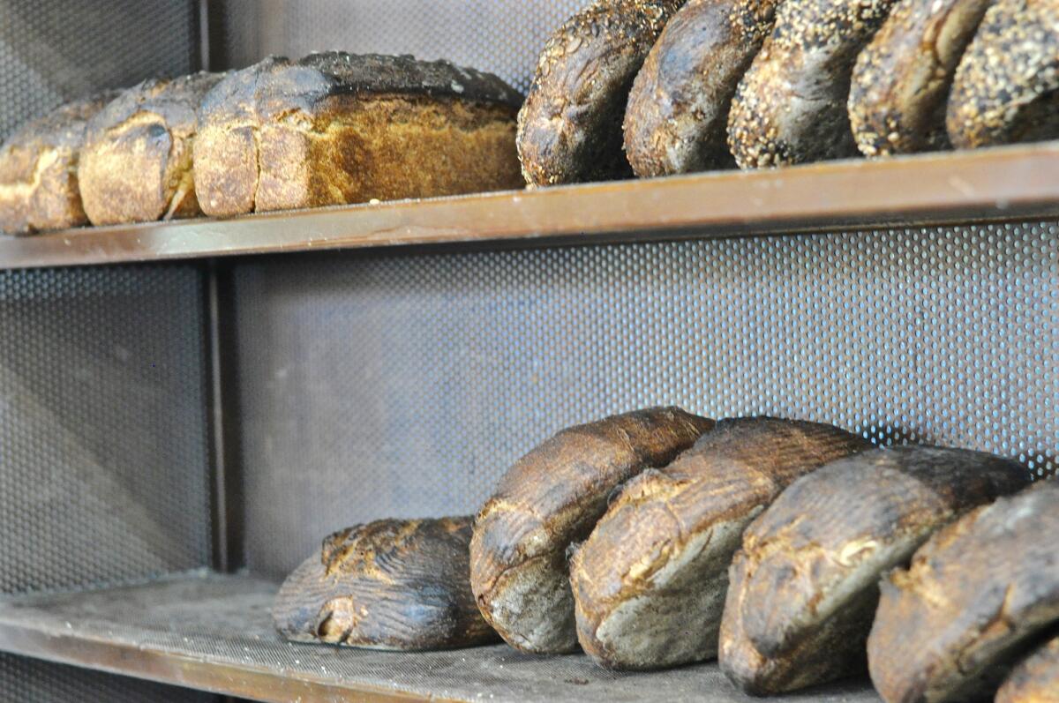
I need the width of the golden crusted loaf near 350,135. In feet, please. 0.4 ft.
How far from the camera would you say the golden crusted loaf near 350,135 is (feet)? 5.4 ft.
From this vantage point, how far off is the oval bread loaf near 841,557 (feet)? 4.3 ft.
